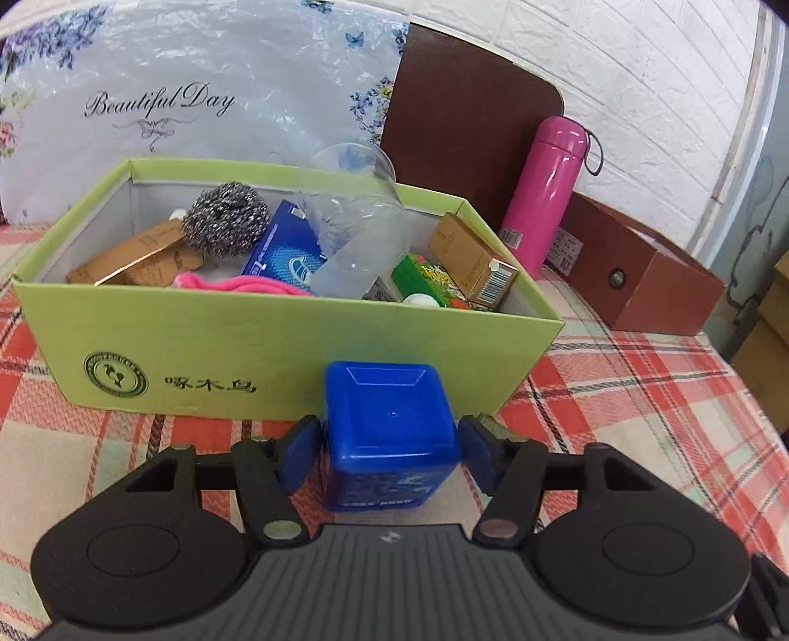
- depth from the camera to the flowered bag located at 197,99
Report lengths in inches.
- roughly 10 inches
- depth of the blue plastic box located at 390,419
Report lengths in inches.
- roughly 6 inches
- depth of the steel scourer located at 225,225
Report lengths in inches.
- roughly 7 inches
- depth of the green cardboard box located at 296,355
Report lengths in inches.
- roughly 6 inches
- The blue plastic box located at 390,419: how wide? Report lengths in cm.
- roughly 5 centimetres
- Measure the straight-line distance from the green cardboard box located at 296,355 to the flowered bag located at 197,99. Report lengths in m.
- roughly 0.30 metres
